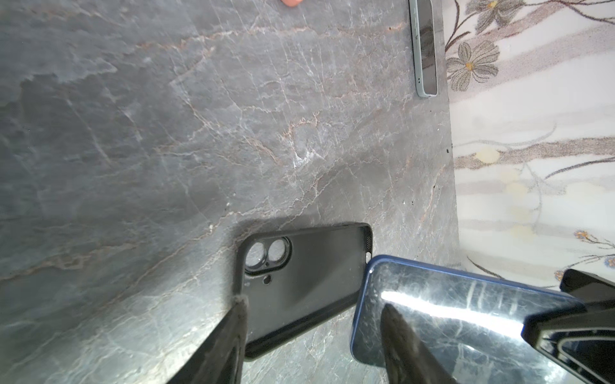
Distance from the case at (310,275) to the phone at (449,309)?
roughly 100 mm
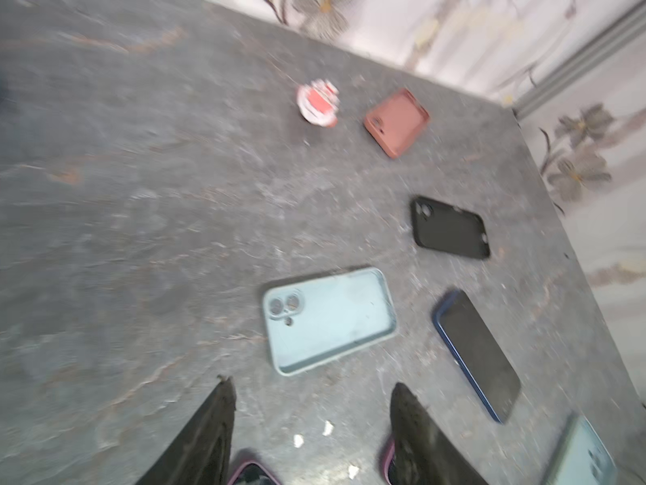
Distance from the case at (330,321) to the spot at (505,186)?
roughly 472 mm
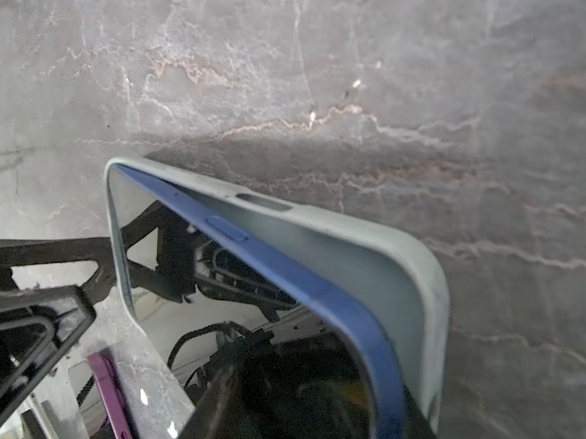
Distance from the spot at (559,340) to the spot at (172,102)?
roughly 133 mm
